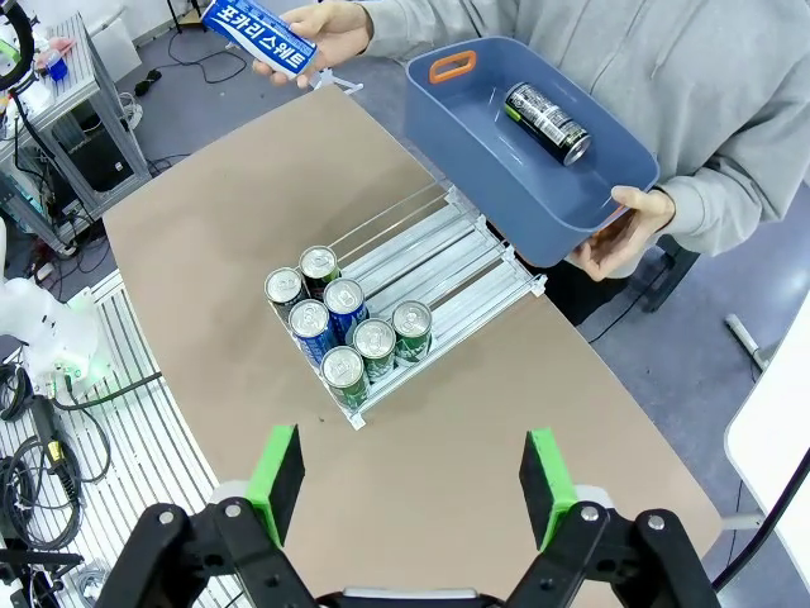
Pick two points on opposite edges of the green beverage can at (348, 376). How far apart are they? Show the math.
True size ≈ 4.6 cm
Endpoints: (329, 386), (363, 369)
Size in the image = √((363 − 329)² + (386 − 369)²) = 38 px
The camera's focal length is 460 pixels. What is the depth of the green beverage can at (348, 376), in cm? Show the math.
Depth = focal length × true size / size in the image = 460 × 4.6 / 38 = 55.7 cm
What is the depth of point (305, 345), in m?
0.58
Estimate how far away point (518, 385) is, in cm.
67.6
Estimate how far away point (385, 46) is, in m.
0.54
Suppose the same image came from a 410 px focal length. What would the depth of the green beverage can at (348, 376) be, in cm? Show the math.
Depth = focal length × true size / size in the image = 410 × 4.6 / 38 = 49.6 cm
